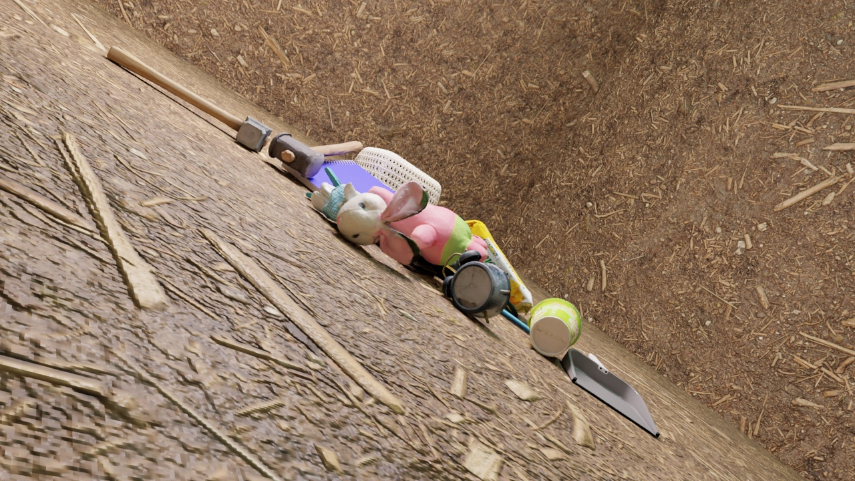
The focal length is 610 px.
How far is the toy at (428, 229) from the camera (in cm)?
107.2
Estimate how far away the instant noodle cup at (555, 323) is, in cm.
109.1
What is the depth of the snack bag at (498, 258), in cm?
135.3
